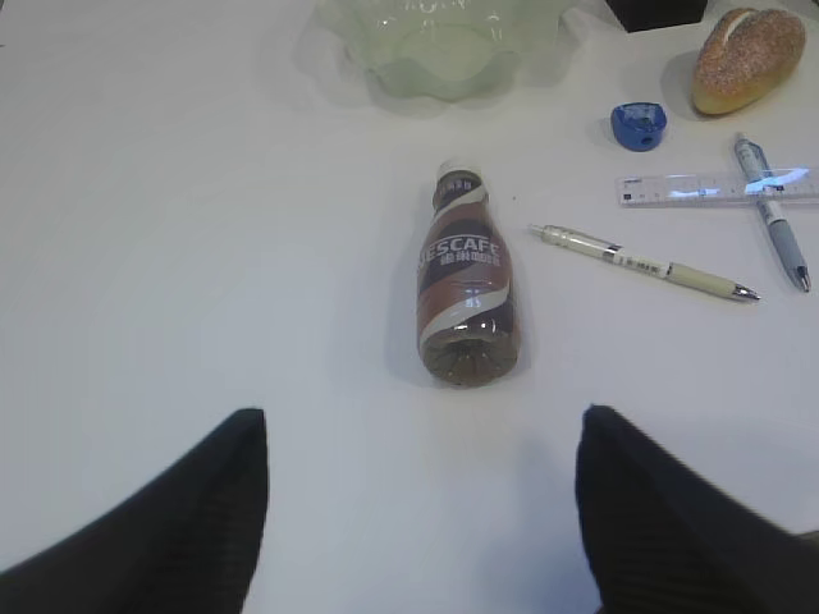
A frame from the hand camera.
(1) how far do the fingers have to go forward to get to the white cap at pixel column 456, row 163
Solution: About 33.6 cm, forward only.
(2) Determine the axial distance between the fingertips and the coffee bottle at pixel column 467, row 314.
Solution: It's 20.1 cm.
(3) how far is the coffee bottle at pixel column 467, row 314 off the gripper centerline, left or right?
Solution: About 2.6 cm right.
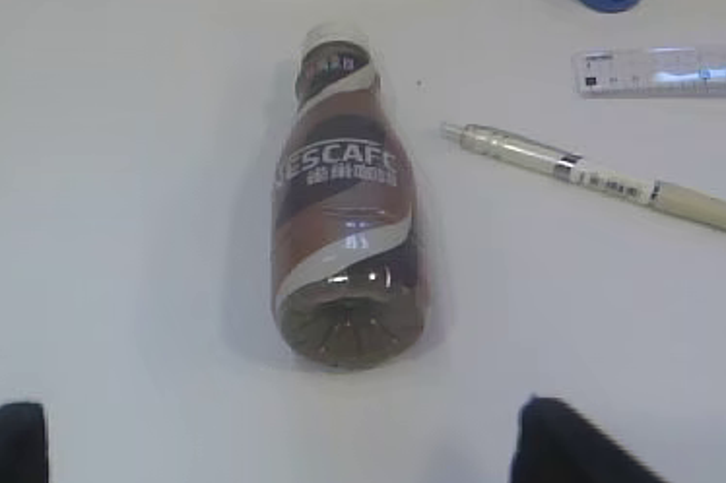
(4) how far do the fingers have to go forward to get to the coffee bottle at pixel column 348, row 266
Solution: About 19.9 cm, forward only.
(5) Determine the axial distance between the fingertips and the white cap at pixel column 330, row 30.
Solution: It's 33.6 cm.
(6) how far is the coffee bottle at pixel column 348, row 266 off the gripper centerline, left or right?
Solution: About 2.6 cm right.
